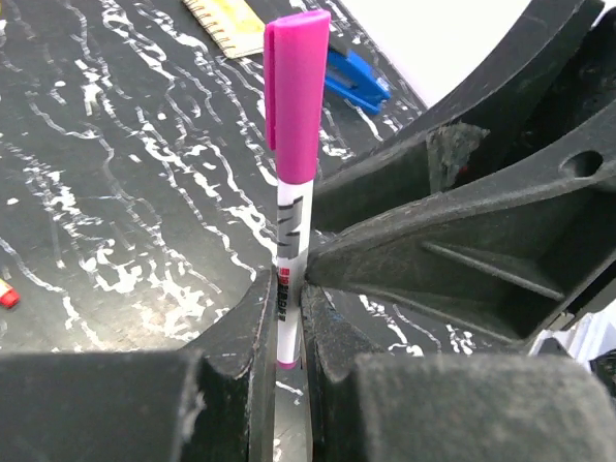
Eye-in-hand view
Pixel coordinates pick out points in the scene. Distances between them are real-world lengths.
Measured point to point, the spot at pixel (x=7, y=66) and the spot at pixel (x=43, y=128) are 3 inches apart.
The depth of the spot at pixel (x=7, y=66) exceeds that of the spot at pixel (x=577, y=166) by 9 inches.
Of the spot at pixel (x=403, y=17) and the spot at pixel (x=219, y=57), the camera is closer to the spot at pixel (x=219, y=57).
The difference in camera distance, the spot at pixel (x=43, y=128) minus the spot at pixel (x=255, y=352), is 10 inches.
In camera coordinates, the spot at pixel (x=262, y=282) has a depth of 5 inches.
